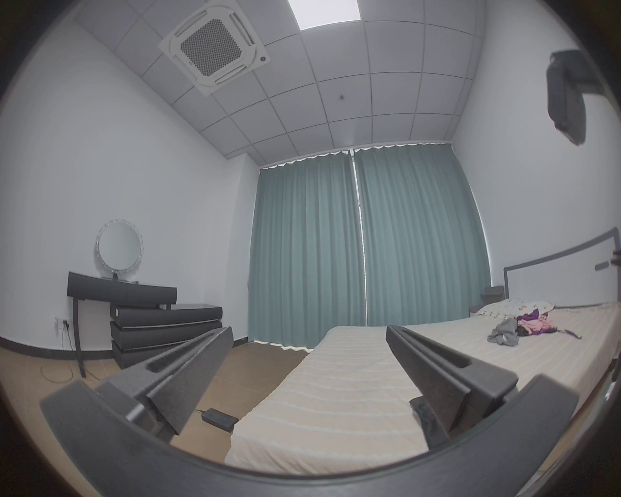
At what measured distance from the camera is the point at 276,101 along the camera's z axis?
5.277ft

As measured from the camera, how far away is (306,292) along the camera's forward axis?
2.100 m

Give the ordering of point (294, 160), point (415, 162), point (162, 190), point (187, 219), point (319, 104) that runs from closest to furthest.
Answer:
point (162, 190), point (319, 104), point (187, 219), point (415, 162), point (294, 160)

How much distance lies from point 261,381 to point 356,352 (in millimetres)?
895

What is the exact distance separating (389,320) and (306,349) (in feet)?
3.520

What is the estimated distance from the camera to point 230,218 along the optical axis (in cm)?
217.8

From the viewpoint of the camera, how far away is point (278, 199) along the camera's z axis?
2.585 metres

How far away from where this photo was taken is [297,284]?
2.157 metres

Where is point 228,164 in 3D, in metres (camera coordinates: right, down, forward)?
(-1.386, -1.439, 2.516)

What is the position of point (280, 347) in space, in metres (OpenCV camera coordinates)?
(-0.399, 1.318, 2.037)

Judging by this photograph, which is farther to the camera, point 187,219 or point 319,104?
point 187,219

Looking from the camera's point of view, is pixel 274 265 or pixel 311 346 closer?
pixel 311 346

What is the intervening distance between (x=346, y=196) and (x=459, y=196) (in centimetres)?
160.0

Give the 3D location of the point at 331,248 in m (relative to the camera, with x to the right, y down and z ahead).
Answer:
(0.267, -0.011, 2.139)

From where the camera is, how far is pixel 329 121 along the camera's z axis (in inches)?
76.30

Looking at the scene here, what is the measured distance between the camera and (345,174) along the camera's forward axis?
233.5 cm

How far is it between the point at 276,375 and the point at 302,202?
2.168 meters

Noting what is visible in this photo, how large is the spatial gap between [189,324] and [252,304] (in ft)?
3.130

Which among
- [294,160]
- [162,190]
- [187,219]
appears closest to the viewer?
[162,190]

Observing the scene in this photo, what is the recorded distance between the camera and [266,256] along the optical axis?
2.392 metres

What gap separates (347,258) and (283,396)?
173.6cm

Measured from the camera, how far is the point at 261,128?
2004 millimetres

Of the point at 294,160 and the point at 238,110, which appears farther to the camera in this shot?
the point at 294,160
